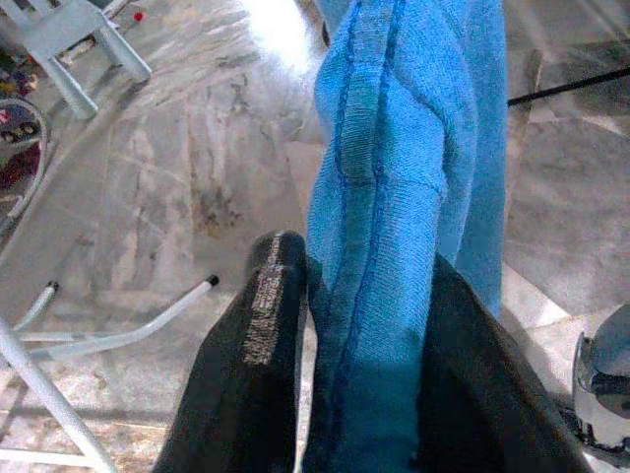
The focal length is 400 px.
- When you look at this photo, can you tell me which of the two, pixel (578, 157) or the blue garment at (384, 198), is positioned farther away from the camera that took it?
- For pixel (578, 157) versus the blue garment at (384, 198), the deeper object is pixel (578, 157).
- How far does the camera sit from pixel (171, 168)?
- Measured from the camera, pixel (171, 168) is 122.2 cm away.
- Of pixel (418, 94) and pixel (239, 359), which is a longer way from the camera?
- Between pixel (239, 359) and pixel (418, 94), the one that lies farther from the camera is pixel (418, 94).
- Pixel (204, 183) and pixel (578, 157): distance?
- From pixel (204, 183) to pixel (578, 157) it is 96.4 cm.
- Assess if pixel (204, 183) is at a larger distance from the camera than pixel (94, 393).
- Yes.
